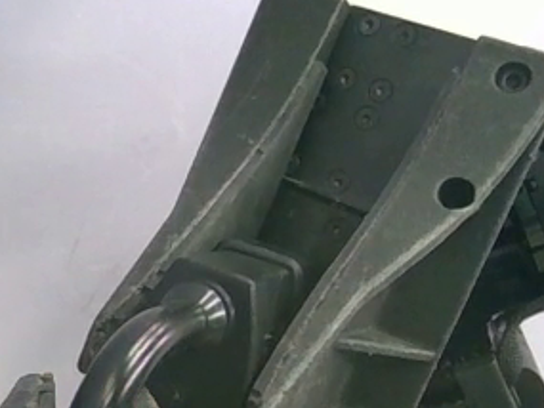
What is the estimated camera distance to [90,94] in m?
0.757

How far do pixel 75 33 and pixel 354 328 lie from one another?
2.048 ft

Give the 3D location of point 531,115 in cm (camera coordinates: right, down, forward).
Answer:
(5.7, -1.9, 20.7)

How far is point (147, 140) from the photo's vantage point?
75.2 cm

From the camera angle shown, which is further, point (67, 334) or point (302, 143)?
point (67, 334)

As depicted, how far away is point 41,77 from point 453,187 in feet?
2.062

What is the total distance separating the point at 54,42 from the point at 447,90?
0.610 metres

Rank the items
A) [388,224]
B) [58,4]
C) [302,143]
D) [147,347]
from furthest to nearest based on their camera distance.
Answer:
[58,4] > [302,143] > [388,224] > [147,347]

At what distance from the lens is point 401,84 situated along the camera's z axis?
0.230m

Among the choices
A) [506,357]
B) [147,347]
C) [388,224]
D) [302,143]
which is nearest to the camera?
[147,347]

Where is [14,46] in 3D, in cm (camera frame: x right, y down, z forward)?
(-24.2, -14.9, 76.5)

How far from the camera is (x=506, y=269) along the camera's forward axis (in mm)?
321

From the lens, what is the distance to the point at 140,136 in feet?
2.473

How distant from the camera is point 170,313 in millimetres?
151

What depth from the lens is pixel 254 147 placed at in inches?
8.17

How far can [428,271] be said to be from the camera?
0.211m

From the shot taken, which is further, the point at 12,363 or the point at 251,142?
the point at 12,363

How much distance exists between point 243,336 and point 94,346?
3.0 centimetres

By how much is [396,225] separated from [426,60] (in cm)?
5.8

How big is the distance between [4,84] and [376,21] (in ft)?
2.000

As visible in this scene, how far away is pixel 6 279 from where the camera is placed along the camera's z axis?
0.790 metres

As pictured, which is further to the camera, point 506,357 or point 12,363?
point 12,363

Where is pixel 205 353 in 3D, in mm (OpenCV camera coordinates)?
(-13, 30, 163)
